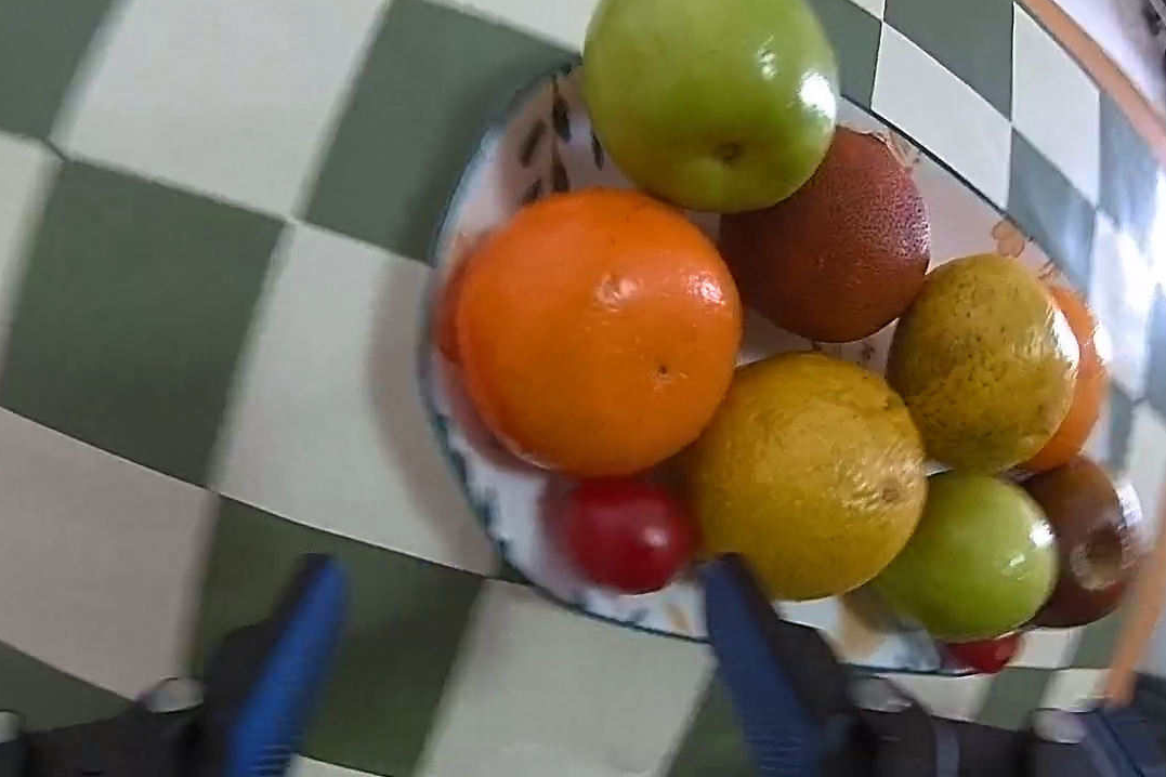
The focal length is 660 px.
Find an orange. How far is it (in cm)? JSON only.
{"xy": [597, 313], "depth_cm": 12.2}
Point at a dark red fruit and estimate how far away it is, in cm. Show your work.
Pixel: (626, 532)
Edges: (558, 536), (695, 536)
Size in the image = 695 - 558 = 137 px
True size ≈ 3.3 cm
Distance = focal length · true size / size in the image = 660 · 3.3 / 137 = 15.9 cm
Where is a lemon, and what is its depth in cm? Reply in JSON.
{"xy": [807, 470], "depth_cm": 13.1}
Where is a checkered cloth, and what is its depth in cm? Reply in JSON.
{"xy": [145, 35], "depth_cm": 15.3}
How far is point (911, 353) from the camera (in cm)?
14.6
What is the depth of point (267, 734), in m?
0.078
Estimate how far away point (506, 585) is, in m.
0.184
